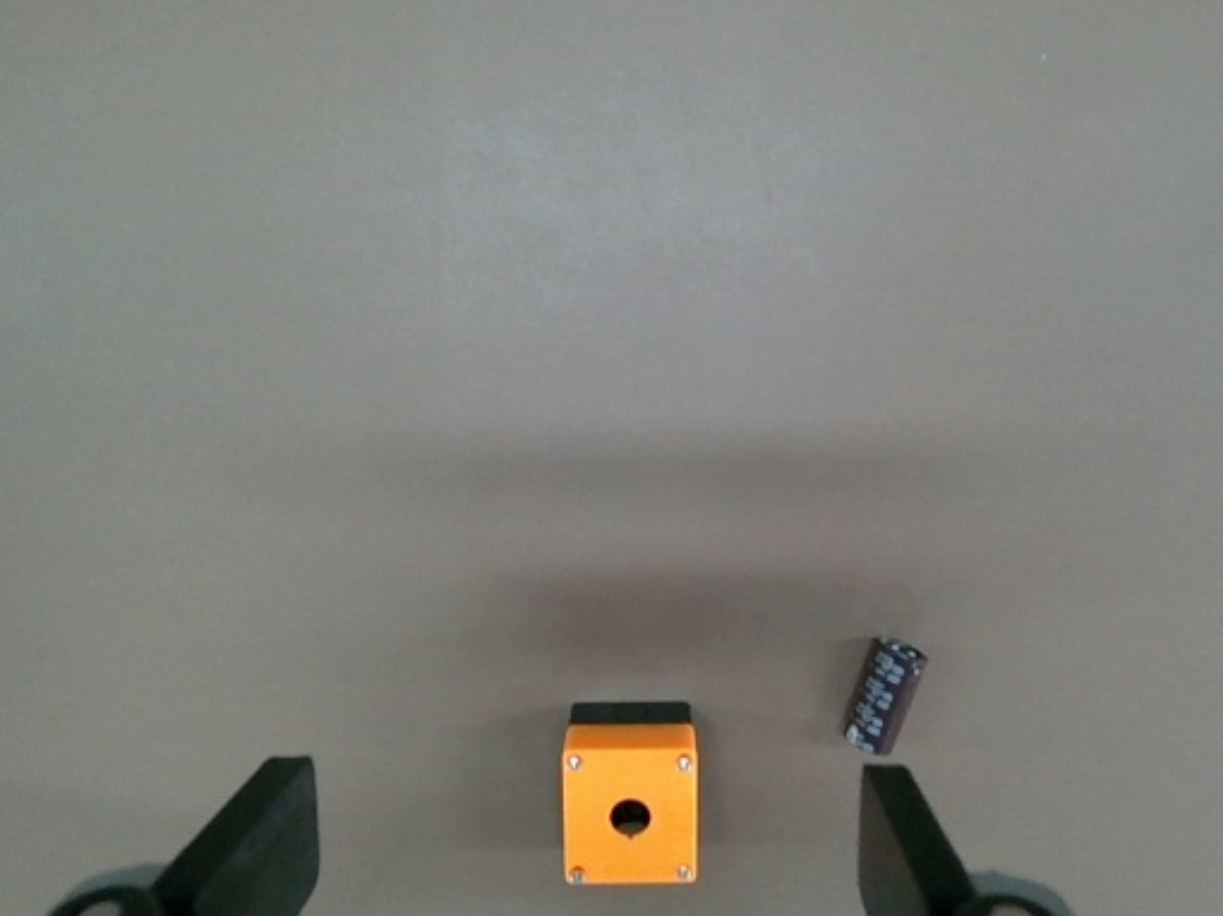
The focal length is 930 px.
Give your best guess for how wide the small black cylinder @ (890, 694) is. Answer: That'd be about 3.4 centimeters.
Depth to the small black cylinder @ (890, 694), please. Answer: Roughly 53.1 centimeters.
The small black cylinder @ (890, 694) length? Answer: That's around 7.0 centimeters.
